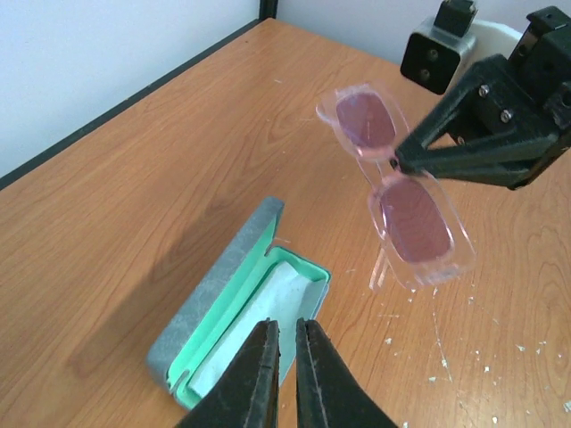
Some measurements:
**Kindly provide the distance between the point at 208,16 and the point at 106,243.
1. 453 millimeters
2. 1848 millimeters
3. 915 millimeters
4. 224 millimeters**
1.

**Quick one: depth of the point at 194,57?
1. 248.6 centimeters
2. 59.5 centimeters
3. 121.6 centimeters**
2.

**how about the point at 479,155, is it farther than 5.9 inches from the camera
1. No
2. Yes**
2.

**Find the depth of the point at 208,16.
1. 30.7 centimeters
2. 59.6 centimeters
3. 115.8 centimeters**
2.

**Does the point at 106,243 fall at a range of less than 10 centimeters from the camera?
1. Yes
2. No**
2.

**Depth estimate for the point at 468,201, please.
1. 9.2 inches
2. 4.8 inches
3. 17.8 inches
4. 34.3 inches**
3.

